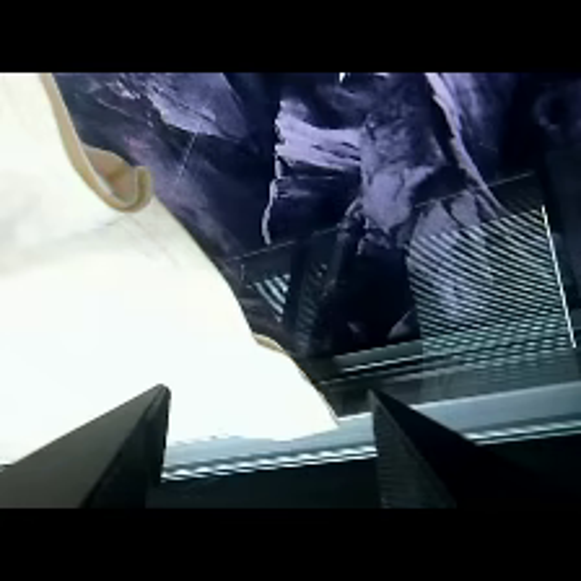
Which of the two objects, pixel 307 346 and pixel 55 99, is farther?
pixel 307 346

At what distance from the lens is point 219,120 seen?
8.28 inches

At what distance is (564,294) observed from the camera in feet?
0.817

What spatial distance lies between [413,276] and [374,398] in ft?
0.334

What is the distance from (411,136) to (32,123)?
0.437 feet

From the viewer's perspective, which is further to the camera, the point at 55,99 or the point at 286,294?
the point at 286,294

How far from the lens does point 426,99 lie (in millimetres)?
194

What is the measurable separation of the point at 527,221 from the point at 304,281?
9.2 cm

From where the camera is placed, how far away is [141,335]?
0.299 m

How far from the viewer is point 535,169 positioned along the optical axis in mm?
207

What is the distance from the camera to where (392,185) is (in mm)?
221

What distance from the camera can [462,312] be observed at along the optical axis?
0.265m

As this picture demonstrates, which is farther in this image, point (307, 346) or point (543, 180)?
point (307, 346)

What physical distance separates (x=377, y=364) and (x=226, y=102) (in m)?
0.155

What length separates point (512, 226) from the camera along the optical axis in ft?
0.745

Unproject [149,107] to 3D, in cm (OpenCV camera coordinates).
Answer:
(-3.7, -7.6, 21.0)

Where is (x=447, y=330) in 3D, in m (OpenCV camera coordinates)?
(0.090, 0.004, 0.275)

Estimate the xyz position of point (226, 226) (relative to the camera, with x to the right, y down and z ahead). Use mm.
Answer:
(-11, -40, 248)

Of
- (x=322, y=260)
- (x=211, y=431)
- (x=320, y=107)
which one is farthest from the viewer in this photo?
(x=211, y=431)

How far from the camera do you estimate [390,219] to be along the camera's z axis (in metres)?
0.232

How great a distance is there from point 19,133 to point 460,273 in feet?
0.593

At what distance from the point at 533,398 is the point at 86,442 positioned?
10.12 inches

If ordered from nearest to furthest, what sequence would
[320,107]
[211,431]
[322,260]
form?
1. [320,107]
2. [322,260]
3. [211,431]
